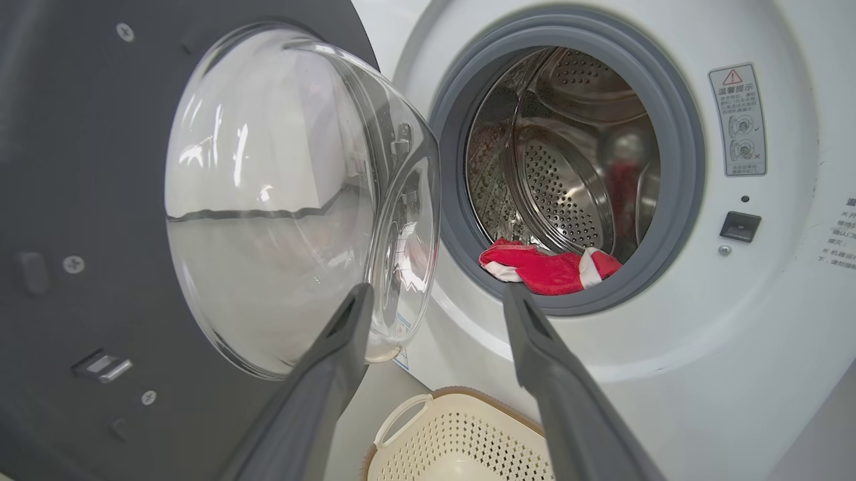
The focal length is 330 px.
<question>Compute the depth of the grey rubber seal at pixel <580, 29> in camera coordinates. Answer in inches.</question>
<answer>The camera is 11.0 in from the grey rubber seal at pixel <580, 29>.</answer>
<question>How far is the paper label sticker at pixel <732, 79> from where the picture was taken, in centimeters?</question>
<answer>22.1 cm.</answer>
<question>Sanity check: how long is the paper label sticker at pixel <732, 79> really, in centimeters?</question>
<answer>Somewhere around 7.9 cm.</answer>
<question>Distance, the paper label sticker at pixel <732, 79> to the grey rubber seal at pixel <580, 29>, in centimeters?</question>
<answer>The distance is about 12.3 cm.</answer>
